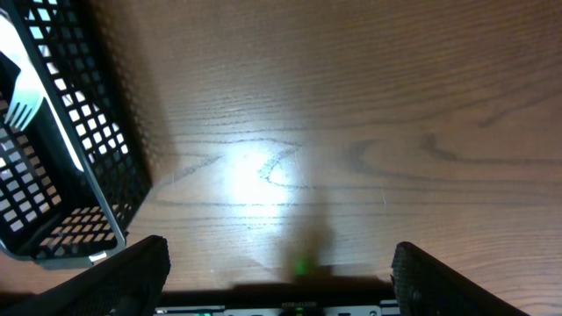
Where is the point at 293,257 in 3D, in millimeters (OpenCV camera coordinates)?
(19, 127, 359)

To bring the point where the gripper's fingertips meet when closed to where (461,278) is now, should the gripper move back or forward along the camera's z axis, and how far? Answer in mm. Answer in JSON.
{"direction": "back", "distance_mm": 26}

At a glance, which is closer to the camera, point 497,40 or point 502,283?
point 497,40

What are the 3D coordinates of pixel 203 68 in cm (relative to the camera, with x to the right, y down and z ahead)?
(-7.1, -8.3, 27.0)

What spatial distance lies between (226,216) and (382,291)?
22.5cm

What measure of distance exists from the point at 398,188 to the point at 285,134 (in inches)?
5.30

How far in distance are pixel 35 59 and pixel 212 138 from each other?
15.1cm

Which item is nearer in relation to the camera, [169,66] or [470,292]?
[470,292]

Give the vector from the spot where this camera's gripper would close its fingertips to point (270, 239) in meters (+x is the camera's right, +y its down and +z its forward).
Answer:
(-0.009, 0.066, 0.254)

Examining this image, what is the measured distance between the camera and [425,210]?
1.028ft

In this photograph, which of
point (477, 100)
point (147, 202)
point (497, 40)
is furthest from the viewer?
point (147, 202)

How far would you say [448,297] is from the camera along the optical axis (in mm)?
66

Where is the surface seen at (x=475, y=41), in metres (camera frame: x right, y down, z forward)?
(0.168, -0.098, 0.241)

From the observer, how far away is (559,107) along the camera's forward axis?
257 mm

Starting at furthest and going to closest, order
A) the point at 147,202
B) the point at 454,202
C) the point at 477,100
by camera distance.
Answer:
the point at 147,202 → the point at 454,202 → the point at 477,100

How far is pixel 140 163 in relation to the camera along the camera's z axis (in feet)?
1.015

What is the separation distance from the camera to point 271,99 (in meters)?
0.277

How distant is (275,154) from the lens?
0.988ft

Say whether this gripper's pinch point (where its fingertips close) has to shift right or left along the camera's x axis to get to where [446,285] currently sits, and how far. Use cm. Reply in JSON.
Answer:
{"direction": "right", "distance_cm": 4.0}

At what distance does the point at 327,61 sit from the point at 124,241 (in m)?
0.243

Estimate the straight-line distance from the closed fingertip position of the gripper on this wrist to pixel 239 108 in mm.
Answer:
209

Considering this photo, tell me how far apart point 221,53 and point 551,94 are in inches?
11.77

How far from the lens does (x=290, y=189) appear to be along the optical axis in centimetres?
31.7

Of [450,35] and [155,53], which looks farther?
[155,53]

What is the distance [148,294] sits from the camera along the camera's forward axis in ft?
0.272

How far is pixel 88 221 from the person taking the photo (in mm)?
310

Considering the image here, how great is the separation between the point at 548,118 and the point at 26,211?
1.676 feet
